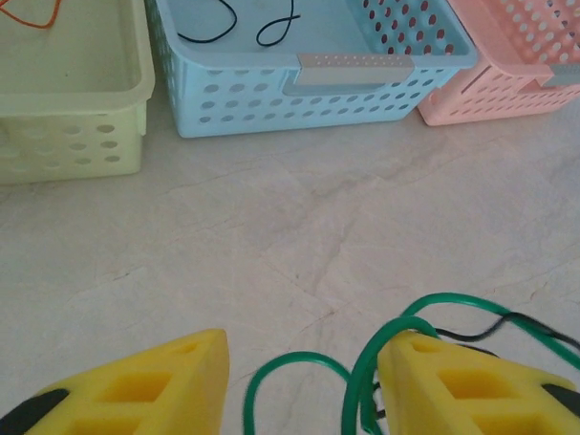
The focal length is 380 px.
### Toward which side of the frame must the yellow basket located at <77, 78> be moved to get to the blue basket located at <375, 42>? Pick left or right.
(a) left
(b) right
b

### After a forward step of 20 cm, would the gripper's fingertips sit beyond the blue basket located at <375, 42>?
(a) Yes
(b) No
b

